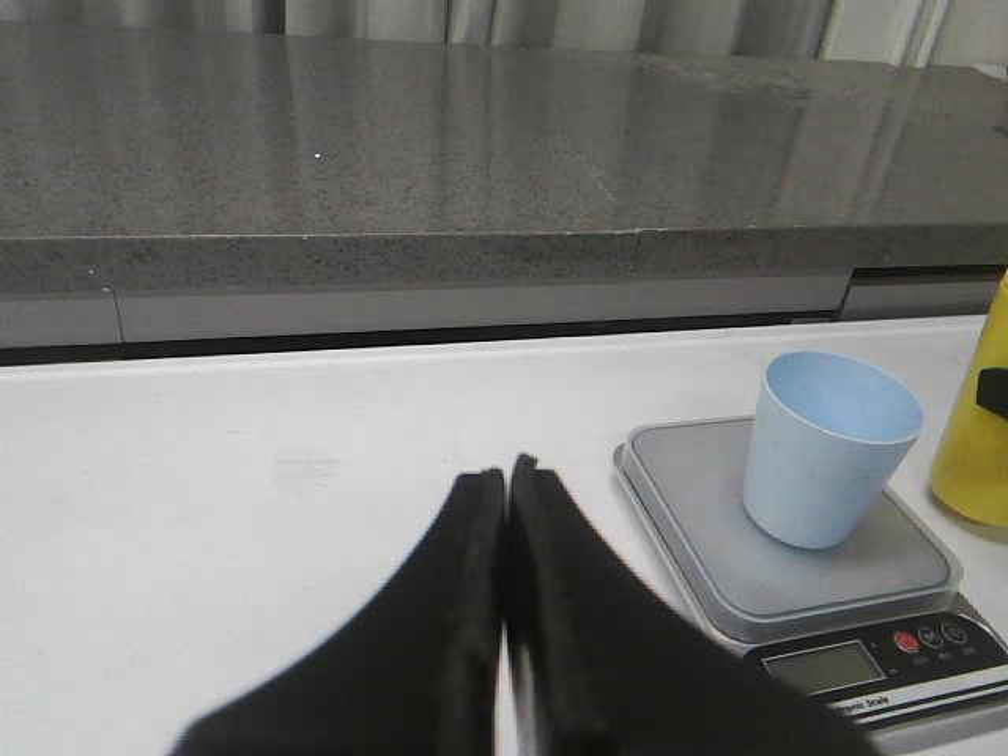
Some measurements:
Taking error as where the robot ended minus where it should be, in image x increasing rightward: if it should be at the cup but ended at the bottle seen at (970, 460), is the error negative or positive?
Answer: positive
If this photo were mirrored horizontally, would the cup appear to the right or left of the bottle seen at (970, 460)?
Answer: right
